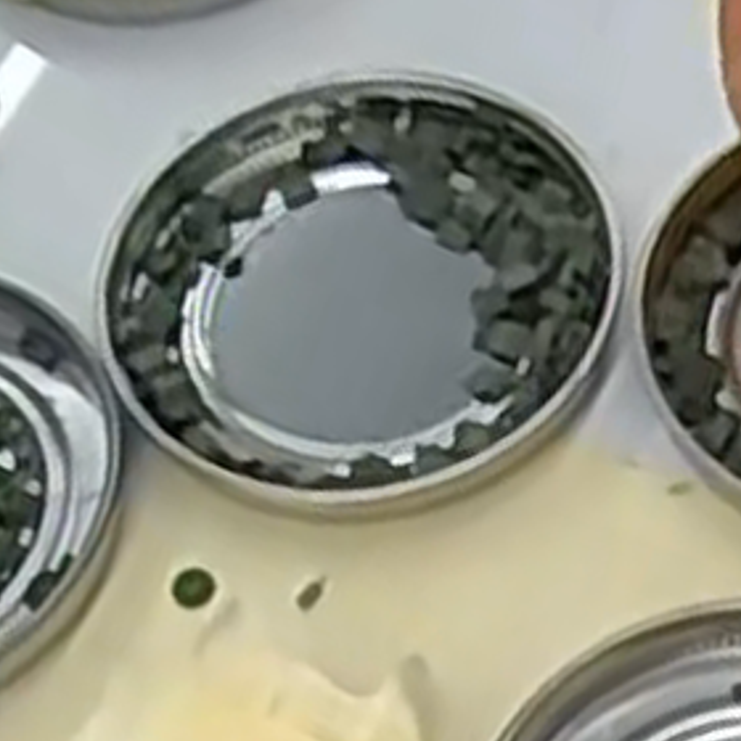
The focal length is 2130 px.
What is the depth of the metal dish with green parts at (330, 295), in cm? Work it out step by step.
Edges: (100, 295), (619, 295)
True span: about 8.1 cm
Span in pixels = 619 - 100 = 519 px
Distance = focal length * true span / span in pixels = 2130 * 8.1 / 519 = 33.2 cm
